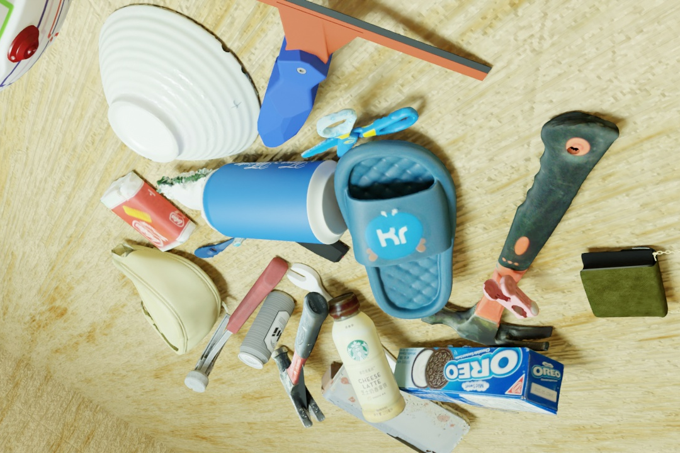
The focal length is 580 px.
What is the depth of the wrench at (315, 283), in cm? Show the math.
Edges: (290, 265), (396, 358)
True span parallel to the image plane: about 19.5 cm
Span in pixels = sqrt((396 - 290)^2 + (358 - 265)^2) = 141 px
Distance = focal length * true span / span in pixels = 580 * 19.5 / 141 = 80.2 cm
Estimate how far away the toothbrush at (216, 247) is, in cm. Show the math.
Edges: (193, 253), (244, 239)
True span parallel to the image plane: about 7.1 cm
Span in pixels = sqrt((244 - 193)^2 + (253 - 239)^2) = 53 px
Distance = focal length * true span / span in pixels = 580 * 7.1 / 53 = 77.7 cm
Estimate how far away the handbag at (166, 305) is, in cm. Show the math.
Edges: (119, 244), (199, 343)
True span parallel to the image plane: about 20.5 cm
Span in pixels = sqrt((199 - 119)^2 + (343 - 244)^2) = 127 px
Distance = focal length * true span / span in pixels = 580 * 20.5 / 127 = 93.6 cm
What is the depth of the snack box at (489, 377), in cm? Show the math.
Edges: (395, 367), (561, 382)
True span parallel to the image plane: about 19.9 cm
Span in pixels = sqrt((561 - 395)^2 + (382 - 367)^2) = 167 px
Distance = focal length * true span / span in pixels = 580 * 19.9 / 167 = 69.1 cm
